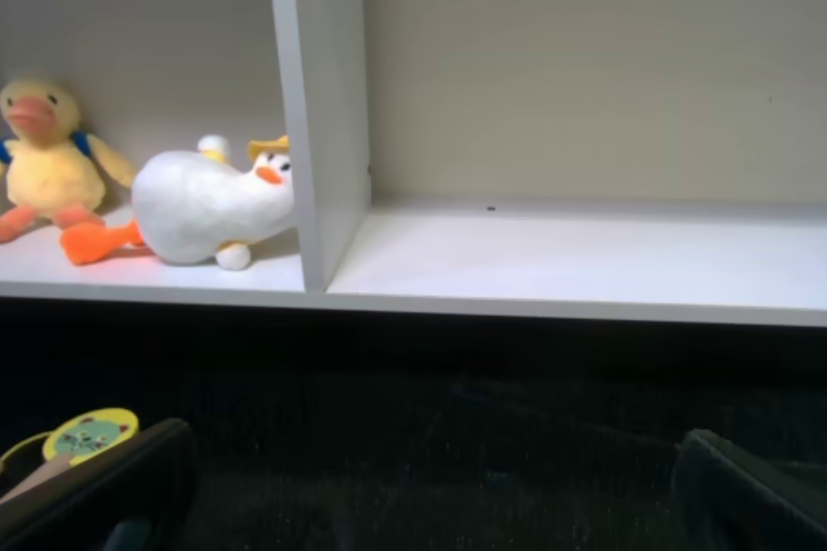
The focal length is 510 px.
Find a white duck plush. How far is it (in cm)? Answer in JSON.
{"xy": [211, 210], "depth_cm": 34.0}
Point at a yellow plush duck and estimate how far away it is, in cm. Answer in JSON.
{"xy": [57, 190], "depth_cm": 38.9}
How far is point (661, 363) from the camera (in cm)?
39.3
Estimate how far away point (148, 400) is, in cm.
36.4
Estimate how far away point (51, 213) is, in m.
0.392
